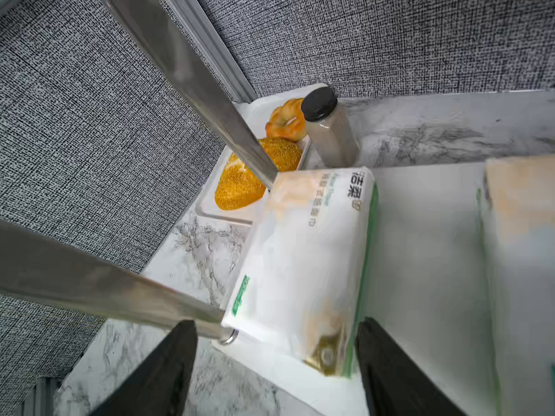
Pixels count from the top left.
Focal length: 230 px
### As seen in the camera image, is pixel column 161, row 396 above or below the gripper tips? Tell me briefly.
Pixel column 161, row 396 appears below the gripper tips in the camera image.

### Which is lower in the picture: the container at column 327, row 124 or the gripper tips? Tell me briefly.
The gripper tips are lower in the picture.

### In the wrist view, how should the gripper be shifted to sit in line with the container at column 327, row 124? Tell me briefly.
The offset is 2.4 in right and 1.5 in up.

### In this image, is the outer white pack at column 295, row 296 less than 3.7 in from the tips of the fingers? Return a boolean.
True

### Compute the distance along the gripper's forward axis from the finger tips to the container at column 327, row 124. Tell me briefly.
9.2 in from the fingertips.

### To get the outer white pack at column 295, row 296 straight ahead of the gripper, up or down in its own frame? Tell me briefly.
Go down.

